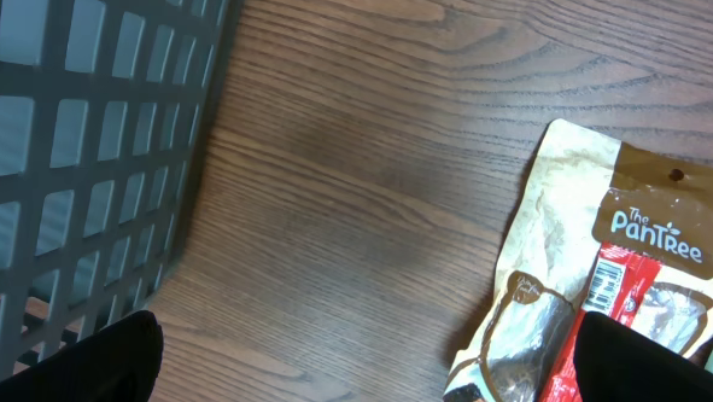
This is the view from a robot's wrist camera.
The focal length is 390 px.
What's the camera depth reading for the surface at (x=507, y=341), in centimetres? Leave out the unit.
Answer: 25.7
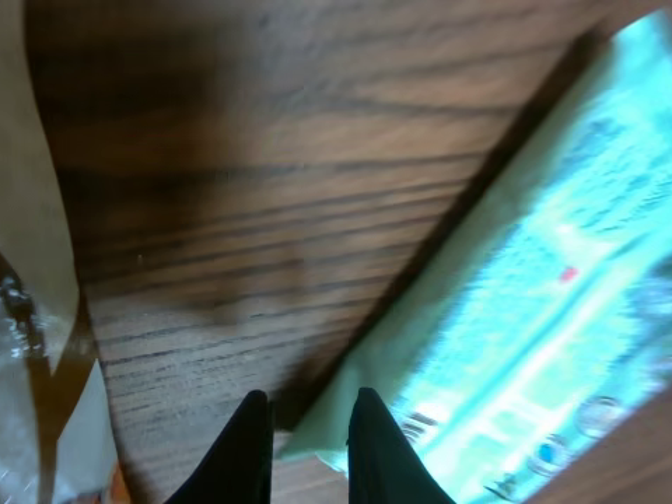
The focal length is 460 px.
What's the camera depth reading for the surface at (x=237, y=461), in centimetres? Leave out the unit.
Answer: 6.4
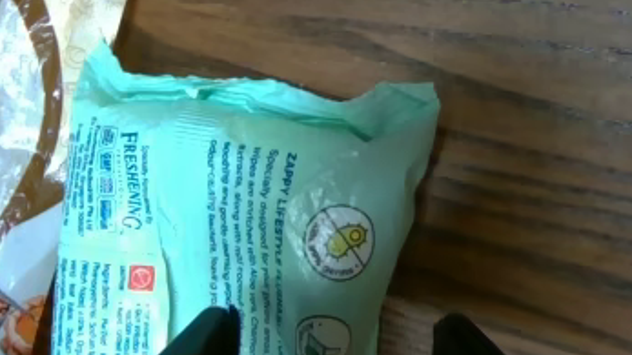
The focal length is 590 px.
What's the camera depth reading for the surface at (x=370, y=301), in centimetres? Leave out the unit.
Answer: 11.0
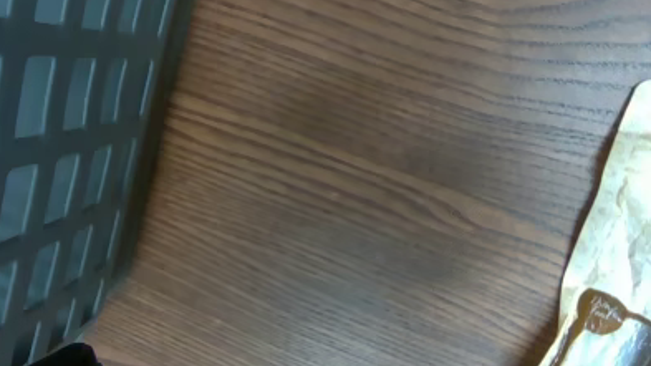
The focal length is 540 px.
What's the camera depth reading for the surface at (x=290, y=219), in centimetres? Leave out the unit.
Answer: 29.1
